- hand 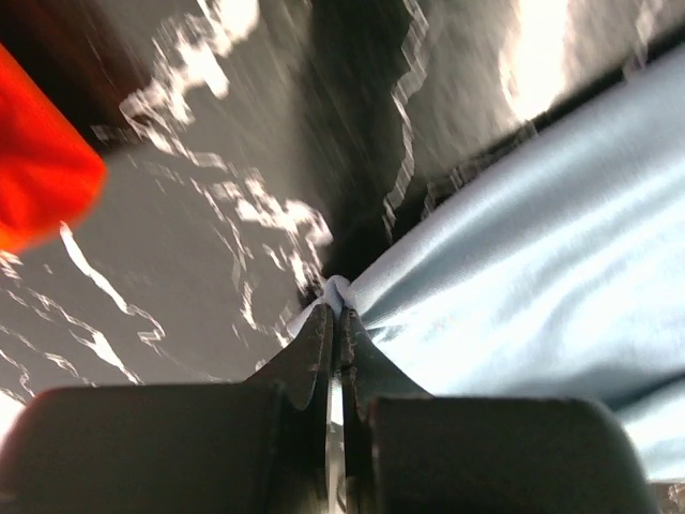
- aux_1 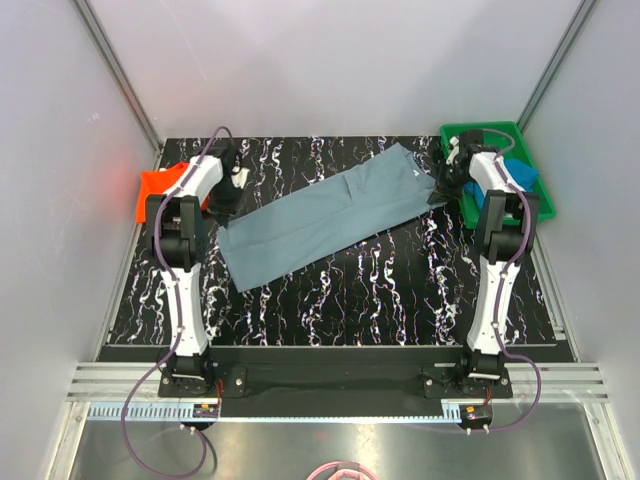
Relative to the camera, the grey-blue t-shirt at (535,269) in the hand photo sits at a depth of 13.4 cm.
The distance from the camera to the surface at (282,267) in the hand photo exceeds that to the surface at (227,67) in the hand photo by 5.1 cm.
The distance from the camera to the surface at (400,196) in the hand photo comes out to 12.8 cm.
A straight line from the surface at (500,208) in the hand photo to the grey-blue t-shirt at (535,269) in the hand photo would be 2.9 cm long.
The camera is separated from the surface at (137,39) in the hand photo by 10.3 cm.
